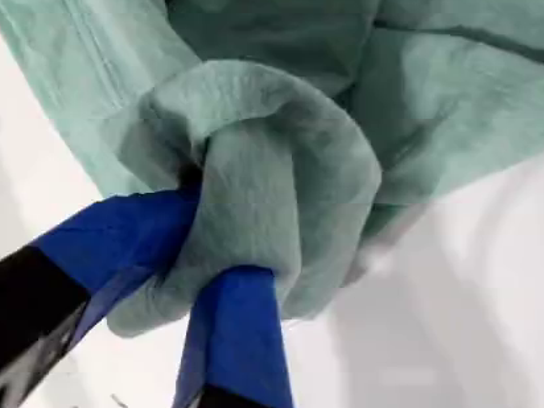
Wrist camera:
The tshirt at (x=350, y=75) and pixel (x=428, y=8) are 31 mm apart.
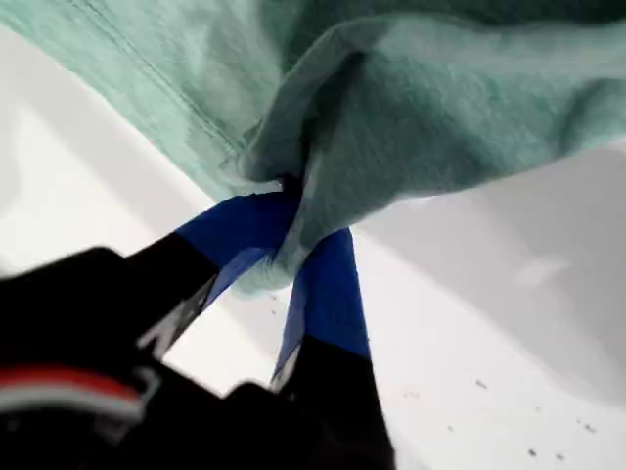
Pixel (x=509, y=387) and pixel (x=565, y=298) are 44 mm apart.
